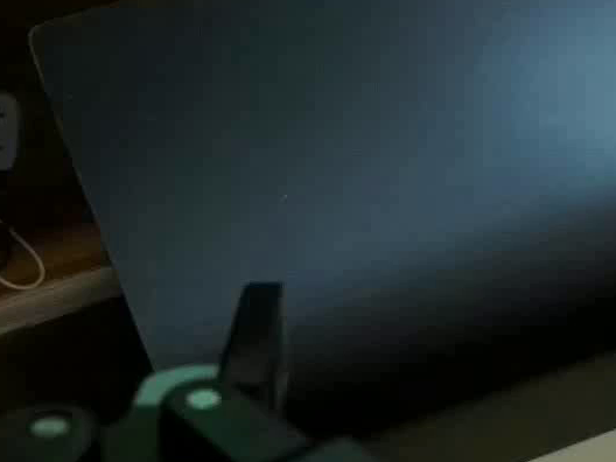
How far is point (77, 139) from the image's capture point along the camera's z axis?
0.586 m

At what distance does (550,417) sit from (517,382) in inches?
2.05

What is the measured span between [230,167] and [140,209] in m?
0.069

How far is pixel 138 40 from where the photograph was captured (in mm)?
572

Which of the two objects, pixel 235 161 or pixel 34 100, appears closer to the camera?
pixel 235 161

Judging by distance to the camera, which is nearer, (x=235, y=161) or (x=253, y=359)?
(x=253, y=359)

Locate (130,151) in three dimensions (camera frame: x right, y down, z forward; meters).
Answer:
(-0.122, -0.055, 0.594)

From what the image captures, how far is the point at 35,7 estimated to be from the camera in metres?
1.170

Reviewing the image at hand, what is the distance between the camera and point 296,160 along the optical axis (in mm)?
614

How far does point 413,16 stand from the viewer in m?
0.593

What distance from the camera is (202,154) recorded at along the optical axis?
602 millimetres

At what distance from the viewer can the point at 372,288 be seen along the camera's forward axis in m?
0.658

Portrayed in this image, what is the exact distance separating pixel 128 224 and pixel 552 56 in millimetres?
328

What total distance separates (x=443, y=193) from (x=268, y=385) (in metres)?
0.524

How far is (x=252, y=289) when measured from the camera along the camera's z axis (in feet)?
0.503

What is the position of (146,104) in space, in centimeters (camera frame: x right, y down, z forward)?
(-10.9, -8.6, 58.5)

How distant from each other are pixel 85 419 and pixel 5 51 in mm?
1167

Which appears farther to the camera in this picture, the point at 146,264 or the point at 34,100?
the point at 34,100

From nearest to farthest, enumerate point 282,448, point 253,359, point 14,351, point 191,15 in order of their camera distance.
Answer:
point 282,448
point 253,359
point 191,15
point 14,351

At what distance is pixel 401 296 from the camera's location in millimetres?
664

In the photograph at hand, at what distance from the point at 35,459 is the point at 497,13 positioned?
0.555 metres

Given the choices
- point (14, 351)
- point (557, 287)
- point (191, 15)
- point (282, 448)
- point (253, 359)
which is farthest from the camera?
point (14, 351)

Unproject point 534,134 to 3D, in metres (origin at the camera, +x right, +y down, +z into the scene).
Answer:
(0.171, -0.072, 0.635)
